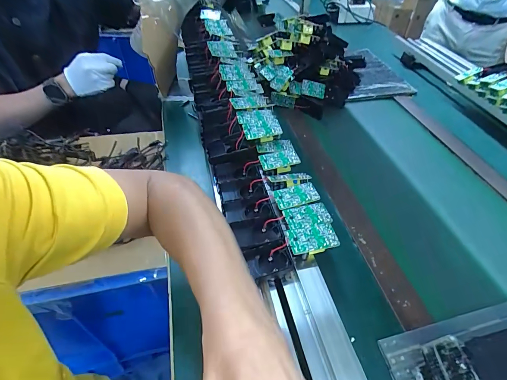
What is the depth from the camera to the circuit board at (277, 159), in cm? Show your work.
Edge pixels: (260, 163), (298, 155)
Actual span across the view ≈ 6.4 cm
Span in pixels = sqrt((298 - 260)^2 + (163 - 155)^2) = 39 px
Focal length ≈ 300 px
Depth = focal length * actual span / span in pixels = 300 * 6.4 / 39 = 49.2 cm
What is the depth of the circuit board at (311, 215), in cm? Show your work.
Edge pixels: (284, 220), (328, 211)
Actual span across the view ≈ 6.2 cm
Span in pixels = sqrt((328 - 284)^2 + (220 - 211)^2) = 45 px
Depth = focal length * actual span / span in pixels = 300 * 6.2 / 45 = 41.3 cm
